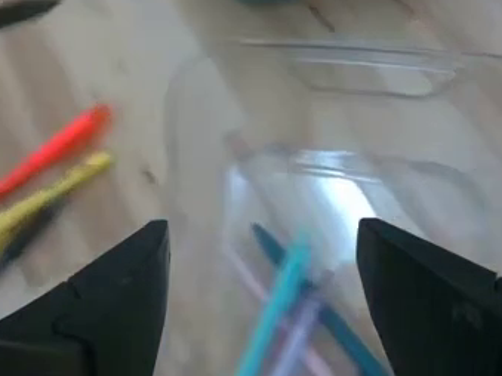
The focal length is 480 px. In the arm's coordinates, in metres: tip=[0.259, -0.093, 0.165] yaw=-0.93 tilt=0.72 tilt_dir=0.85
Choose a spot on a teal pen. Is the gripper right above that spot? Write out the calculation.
Teal pen: at (271, 307)
Spot straight below the gripper: (290, 285)
Offset right in the image ≈ -0.011 m
Offset up in the image ≈ -0.011 m
Image right, in the arm's axes = (cos(yaw), sin(yaw)) = (cos(-0.93), sin(-0.93)) = (0.598, -0.802)
Image up, in the arm's axes = (-sin(yaw), cos(yaw)) = (0.802, 0.598)
Move = offset right × image right + offset up × image up = -0.011 × (0.598, -0.802) + (-0.011) × (0.802, 0.598) = (-0.015, 0.002) m
New position = tip + move = (0.259, -0.093) + (-0.015, 0.002) = (0.244, -0.091) m
Distance to move = √((-0.015)² + 0.002²) = 0.015 m
Lined up (within 0.02 m)? 0.015 < 0.02, so yes
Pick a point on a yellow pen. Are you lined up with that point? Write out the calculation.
Yellow pen: at (25, 213)
Spot straight below the gripper: (290, 285)
Offset right in the image ≈ -0.170 m
Offset up in the image ≈ 0.048 m
Image right, in the arm's axes = (cos(yaw), sin(yaw)) = (cos(-0.93), sin(-0.93)) = (0.598, -0.802)
Image up, in the arm's axes = (-sin(yaw), cos(yaw)) = (0.802, 0.598)
Move = offset right × image right + offset up × image up = -0.170 × (0.598, -0.802) + 0.048 × (0.802, 0.598) = (-0.063, 0.165) m
New position = tip + move = (0.259, -0.093) + (-0.063, 0.165) = (0.196, 0.072) m
Distance to move = √((-0.063)² + 0.165²) = 0.177 m
Lined up (within 0.02 m)? 0.177 ≥ 0.02, so no
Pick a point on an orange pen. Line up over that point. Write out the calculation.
Orange pen: at (31, 166)
Spot straight below the gripper: (290, 285)
Offset right in the image ≈ -0.170 m
Offset up in the image ≈ 0.080 m
Image right, in the arm's axes = (cos(yaw), sin(yaw)) = (cos(-0.93), sin(-0.93)) = (0.598, -0.802)
Image up, in the arm's axes = (-sin(yaw), cos(yaw)) = (0.802, 0.598)
Move = offset right × image right + offset up × image up = -0.170 × (0.598, -0.802) + 0.080 × (0.802, 0.598) = (-0.037, 0.184) m
New position = tip + move = (0.259, -0.093) + (-0.037, 0.184) = (0.222, 0.091) m
Distance to move = √((-0.037)² + 0.184²) = 0.188 m
Lined up to begin with (within 0.02 m)? 0.188 ≥ 0.02, so no
